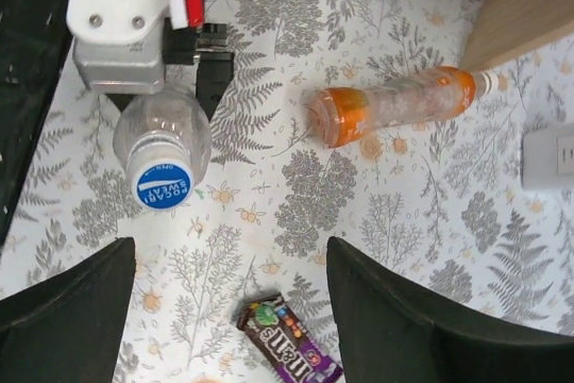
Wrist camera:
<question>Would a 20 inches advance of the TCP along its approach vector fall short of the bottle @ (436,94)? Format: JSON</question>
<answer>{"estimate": false}</answer>
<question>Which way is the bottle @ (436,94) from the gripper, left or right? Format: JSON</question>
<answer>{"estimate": "right"}</answer>
